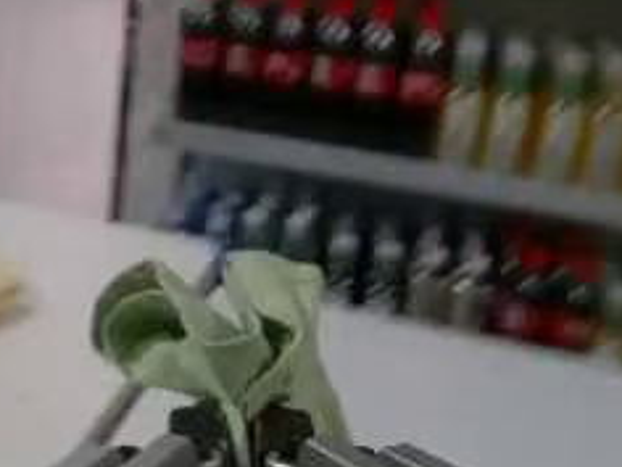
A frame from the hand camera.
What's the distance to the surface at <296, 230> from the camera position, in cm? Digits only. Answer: 147.3
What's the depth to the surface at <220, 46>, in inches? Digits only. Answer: 55.7
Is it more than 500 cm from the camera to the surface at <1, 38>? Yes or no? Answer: No
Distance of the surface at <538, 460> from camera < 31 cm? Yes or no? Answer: No
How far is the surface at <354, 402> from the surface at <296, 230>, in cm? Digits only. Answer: 96.8
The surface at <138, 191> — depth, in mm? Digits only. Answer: 1507
